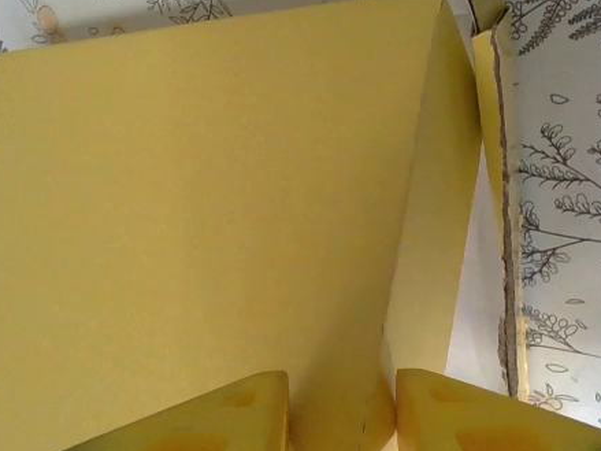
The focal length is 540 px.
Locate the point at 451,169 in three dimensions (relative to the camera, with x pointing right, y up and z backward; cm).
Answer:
(3.4, 1.3, -11.8)

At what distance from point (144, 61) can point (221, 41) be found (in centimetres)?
2.8

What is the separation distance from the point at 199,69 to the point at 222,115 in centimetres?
1.8

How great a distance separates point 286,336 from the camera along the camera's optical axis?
4.07 inches

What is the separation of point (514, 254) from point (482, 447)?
88mm

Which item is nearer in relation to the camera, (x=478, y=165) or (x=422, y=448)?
(x=422, y=448)

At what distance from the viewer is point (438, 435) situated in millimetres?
68

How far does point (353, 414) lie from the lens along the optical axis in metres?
0.092

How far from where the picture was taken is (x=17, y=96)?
184mm

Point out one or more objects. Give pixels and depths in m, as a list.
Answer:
- box (170, 220): 0.129 m

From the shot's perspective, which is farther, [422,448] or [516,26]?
[516,26]

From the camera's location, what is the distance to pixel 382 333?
0.094 metres

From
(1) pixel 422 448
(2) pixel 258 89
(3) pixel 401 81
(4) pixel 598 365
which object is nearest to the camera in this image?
(1) pixel 422 448

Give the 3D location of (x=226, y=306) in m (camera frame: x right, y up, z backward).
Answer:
(-0.015, -0.017, -0.113)

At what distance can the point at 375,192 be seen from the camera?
3.98 inches

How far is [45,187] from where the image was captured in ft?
0.529

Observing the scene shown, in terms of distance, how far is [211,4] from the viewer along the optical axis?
170 millimetres

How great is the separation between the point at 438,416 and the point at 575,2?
9.6 cm
